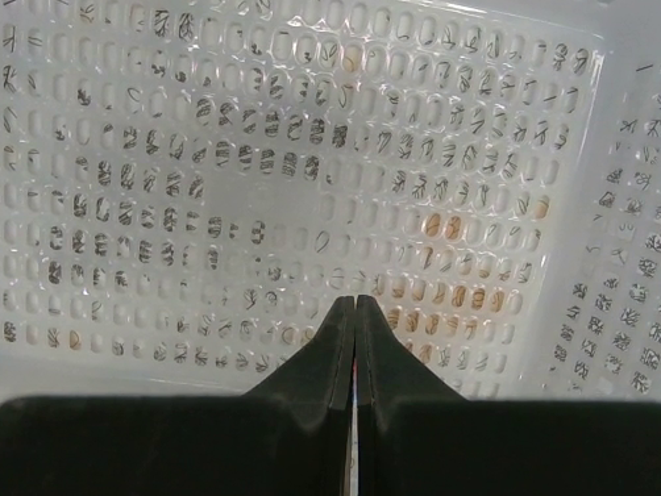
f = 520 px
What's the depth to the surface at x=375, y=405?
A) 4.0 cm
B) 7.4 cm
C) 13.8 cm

B

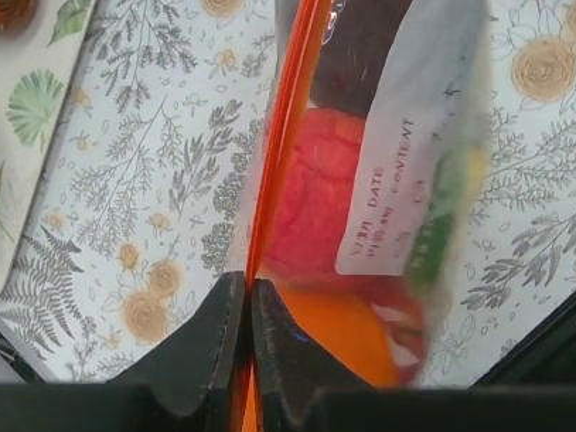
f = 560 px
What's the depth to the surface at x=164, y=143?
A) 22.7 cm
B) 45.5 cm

B

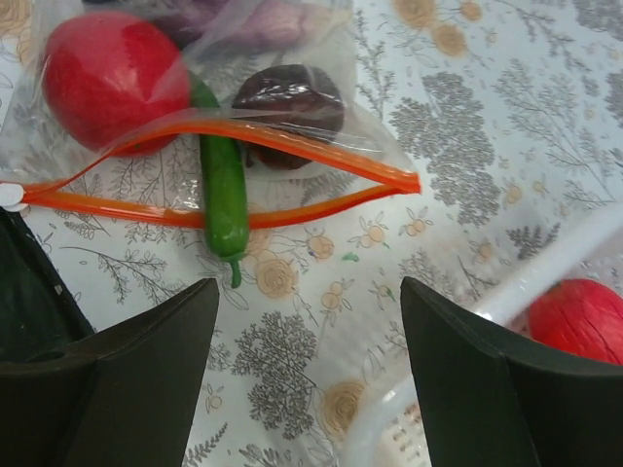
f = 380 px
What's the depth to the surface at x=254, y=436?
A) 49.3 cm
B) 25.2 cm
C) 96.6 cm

B

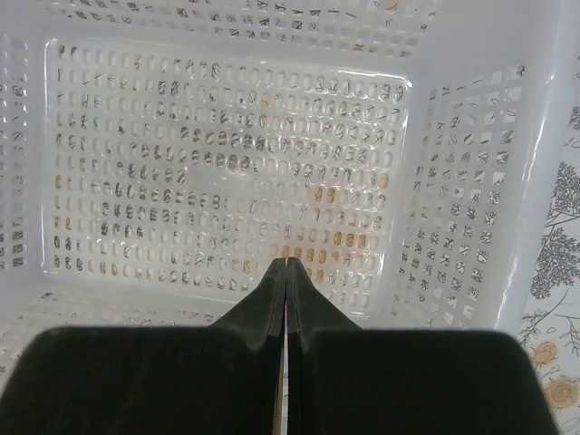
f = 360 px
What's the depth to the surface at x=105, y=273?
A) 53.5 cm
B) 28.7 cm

B

